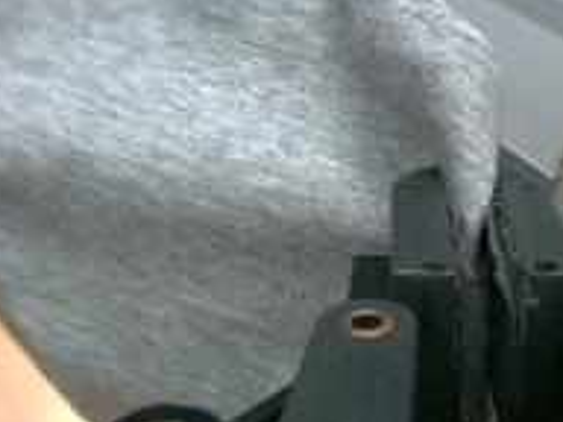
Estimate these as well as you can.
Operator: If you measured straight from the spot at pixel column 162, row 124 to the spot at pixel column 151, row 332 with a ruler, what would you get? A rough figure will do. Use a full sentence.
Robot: The distance separating the spot at pixel column 162, row 124 and the spot at pixel column 151, row 332 is roughly 0.05 metres.
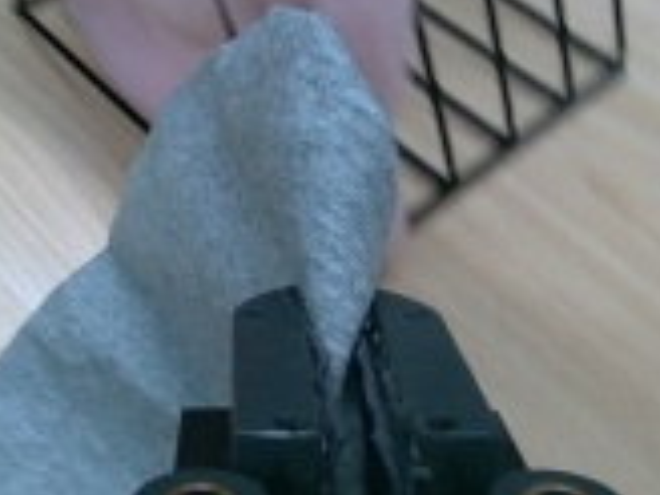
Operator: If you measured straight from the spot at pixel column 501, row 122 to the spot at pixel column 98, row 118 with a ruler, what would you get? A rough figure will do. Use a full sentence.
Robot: The distance separating the spot at pixel column 501, row 122 and the spot at pixel column 98, row 118 is roughly 0.15 metres.
